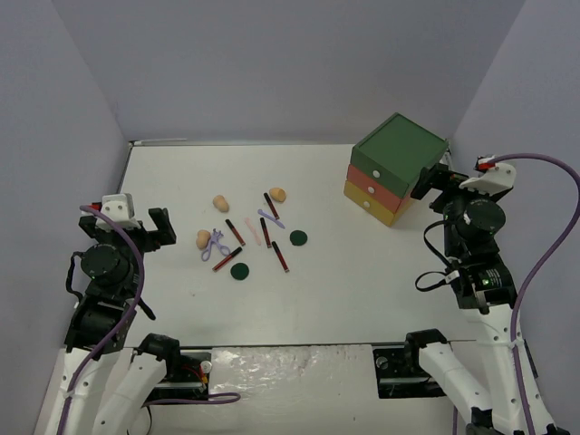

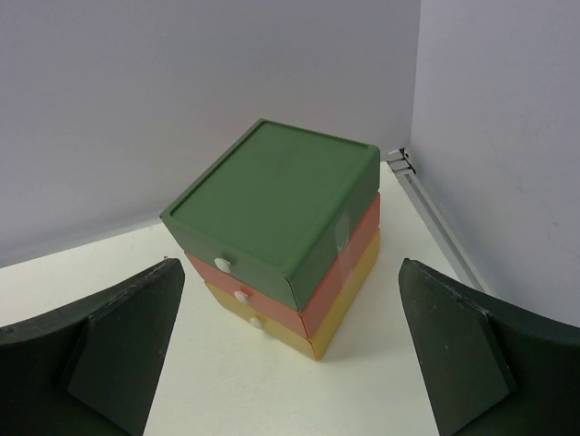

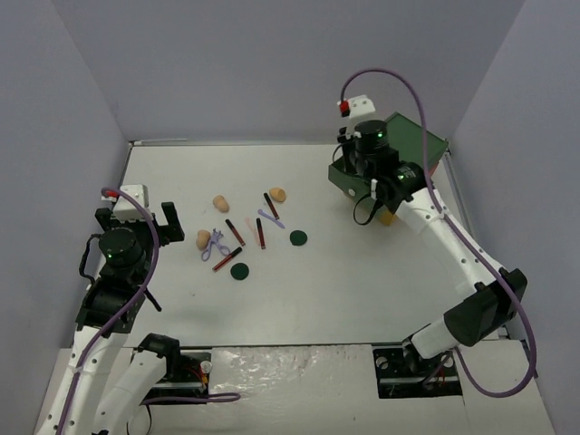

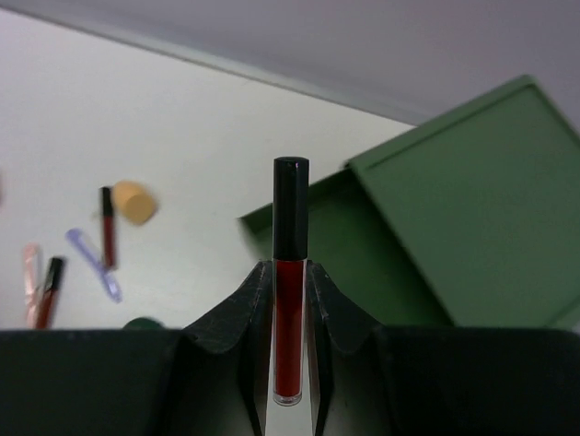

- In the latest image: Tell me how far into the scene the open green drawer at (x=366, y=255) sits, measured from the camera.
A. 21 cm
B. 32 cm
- B.
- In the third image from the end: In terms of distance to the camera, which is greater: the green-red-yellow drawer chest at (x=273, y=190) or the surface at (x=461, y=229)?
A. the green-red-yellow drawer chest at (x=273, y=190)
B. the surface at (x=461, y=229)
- B.
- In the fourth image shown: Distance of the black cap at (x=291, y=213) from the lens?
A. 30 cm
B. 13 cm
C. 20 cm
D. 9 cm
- B.
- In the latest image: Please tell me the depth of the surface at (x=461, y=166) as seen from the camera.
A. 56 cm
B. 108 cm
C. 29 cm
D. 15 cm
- C.
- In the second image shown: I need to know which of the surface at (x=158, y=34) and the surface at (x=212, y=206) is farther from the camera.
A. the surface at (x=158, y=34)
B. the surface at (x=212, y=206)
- A.
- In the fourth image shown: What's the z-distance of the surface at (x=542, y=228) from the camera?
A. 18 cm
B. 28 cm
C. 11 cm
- B.
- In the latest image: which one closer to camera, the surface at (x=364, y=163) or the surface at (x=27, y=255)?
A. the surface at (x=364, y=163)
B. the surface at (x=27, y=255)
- A.
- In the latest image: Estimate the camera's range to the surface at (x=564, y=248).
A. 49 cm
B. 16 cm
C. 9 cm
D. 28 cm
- D.
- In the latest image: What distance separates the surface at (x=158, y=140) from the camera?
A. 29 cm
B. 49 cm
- B.
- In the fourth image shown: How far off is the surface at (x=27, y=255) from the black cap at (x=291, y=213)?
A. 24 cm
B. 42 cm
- B.
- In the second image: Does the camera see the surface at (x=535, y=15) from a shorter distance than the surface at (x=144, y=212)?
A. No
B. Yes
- B.
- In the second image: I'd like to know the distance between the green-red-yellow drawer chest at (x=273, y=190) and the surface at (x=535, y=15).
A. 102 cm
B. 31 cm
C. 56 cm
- B.
